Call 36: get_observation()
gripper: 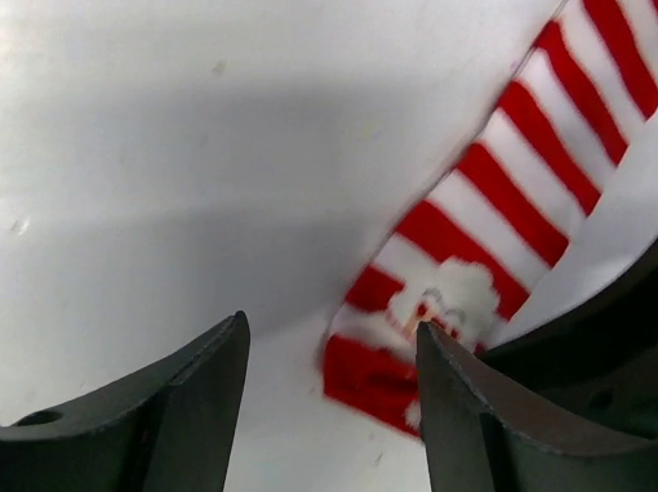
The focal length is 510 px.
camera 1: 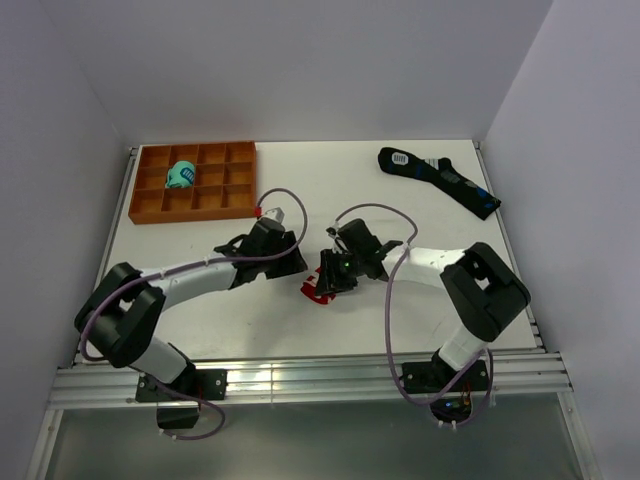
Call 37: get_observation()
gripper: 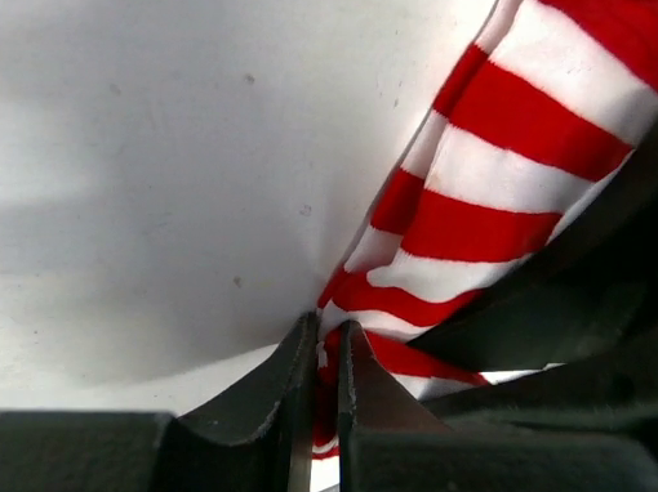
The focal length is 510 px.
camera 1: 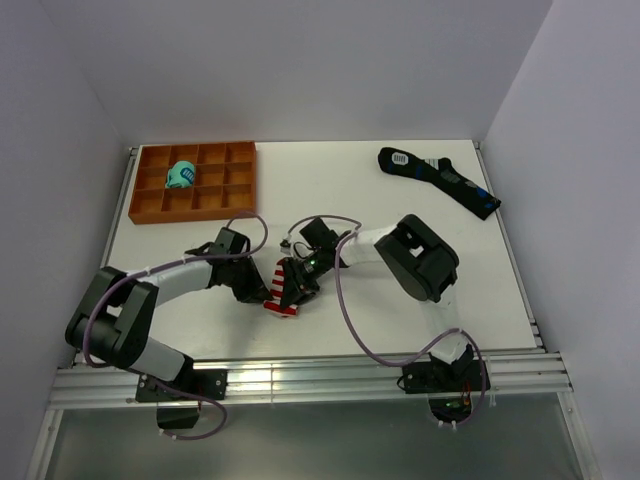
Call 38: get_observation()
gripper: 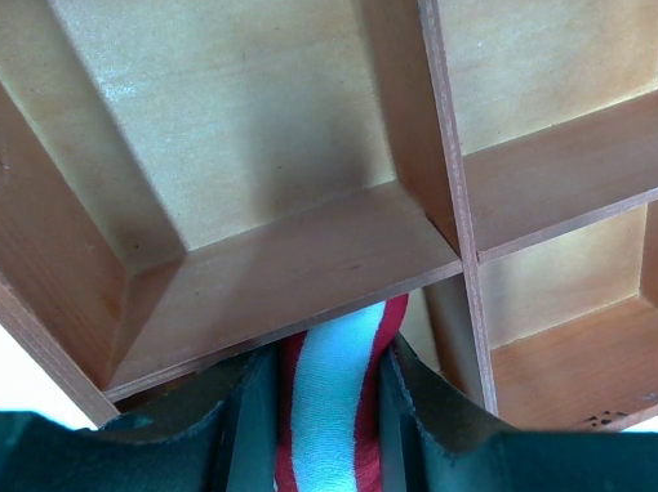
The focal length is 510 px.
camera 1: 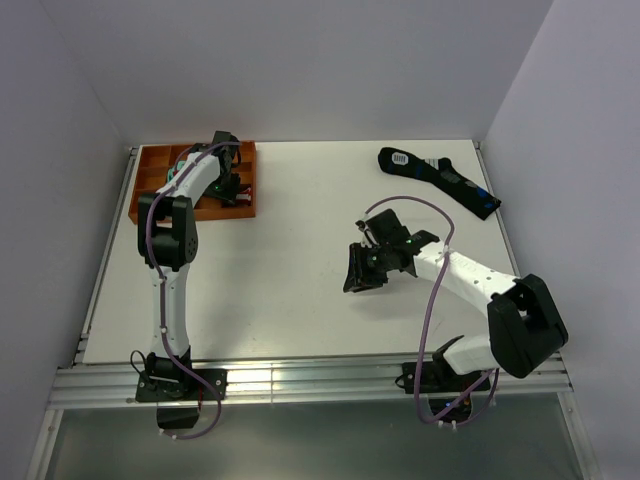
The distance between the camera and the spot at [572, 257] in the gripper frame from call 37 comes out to 14 centimetres.
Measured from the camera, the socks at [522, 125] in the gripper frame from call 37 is 12 centimetres away.
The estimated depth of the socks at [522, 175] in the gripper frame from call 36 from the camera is 23 centimetres.
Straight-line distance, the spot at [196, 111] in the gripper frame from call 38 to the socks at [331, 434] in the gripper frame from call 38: 8 centimetres.
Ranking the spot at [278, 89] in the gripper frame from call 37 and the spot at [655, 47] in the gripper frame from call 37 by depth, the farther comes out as the spot at [655, 47] in the gripper frame from call 37.
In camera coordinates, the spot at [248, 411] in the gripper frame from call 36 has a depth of 19 centimetres.
